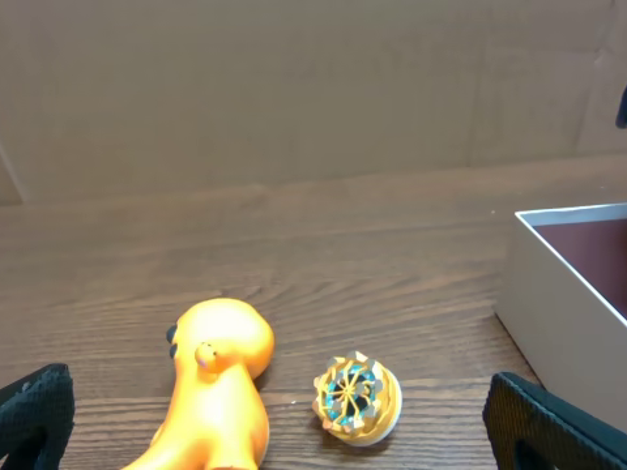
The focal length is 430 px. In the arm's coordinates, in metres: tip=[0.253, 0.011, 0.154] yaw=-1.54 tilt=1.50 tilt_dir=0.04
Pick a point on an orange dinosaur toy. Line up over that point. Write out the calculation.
Orange dinosaur toy: pixel (212, 435)
Going straight down, the gripper lands: below the picture
Error right in the picture ≈ -0.042 m
Error up in the picture ≈ 0.062 m
Picture right, in the arm's axes = (cos(yaw), sin(yaw)) = (cos(-1.54), sin(-1.54)) = (0.031, -1.000)
Picture up, in the arm's axes = (-sin(yaw), cos(yaw)) = (1.000, 0.031)
Move = error right × picture right + error up × picture up = -0.042 × (0.031, -1.000) + 0.062 × (1.000, 0.031) = (0.061, 0.044) m
Target = tip + move = (0.253, 0.011) + (0.061, 0.044) = (0.314, 0.055) m
Distance to move = √(0.061² + 0.044²) = 0.075 m
Already lined up (within 0.02 m)? 0.075 ≥ 0.02, so no
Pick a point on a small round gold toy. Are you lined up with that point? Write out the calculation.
Small round gold toy: pixel (357, 404)
Going straight down, the gripper lands: below the picture
Error right in the picture ≈ 0.032 m
Error up in the picture ≈ 0.098 m
Picture right, in the arm's axes = (cos(yaw), sin(yaw)) = (cos(-1.54), sin(-1.54)) = (0.031, -1.000)
Picture up, in the arm's axes = (-sin(yaw), cos(yaw)) = (1.000, 0.031)
Move = error right × picture right + error up × picture up = 0.032 × (0.031, -1.000) + 0.098 × (1.000, 0.031) = (0.099, -0.029) m
Target = tip + move = (0.253, 0.011) + (0.099, -0.029) = (0.352, -0.018) m
Distance to move = √(0.099² + (-0.029)²) = 0.103 m
Lined up (within 0.02 m)? 0.103 ≥ 0.02, so no
